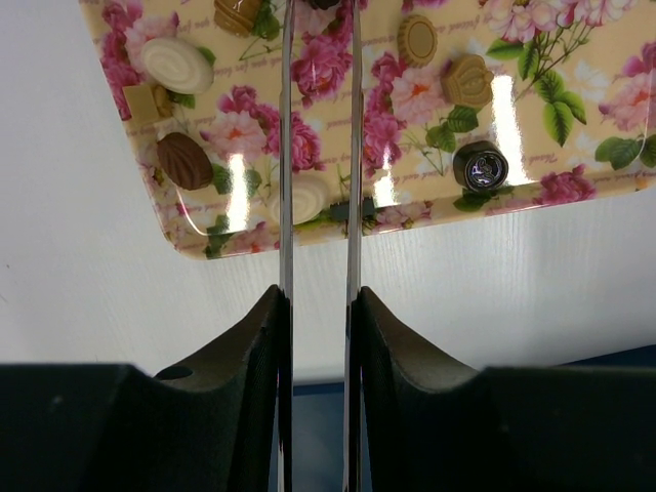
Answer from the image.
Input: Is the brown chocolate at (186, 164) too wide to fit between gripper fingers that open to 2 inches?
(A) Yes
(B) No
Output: B
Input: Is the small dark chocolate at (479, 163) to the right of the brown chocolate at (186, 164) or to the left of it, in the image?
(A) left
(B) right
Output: B
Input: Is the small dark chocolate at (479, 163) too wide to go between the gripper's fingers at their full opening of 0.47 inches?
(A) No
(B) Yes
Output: B
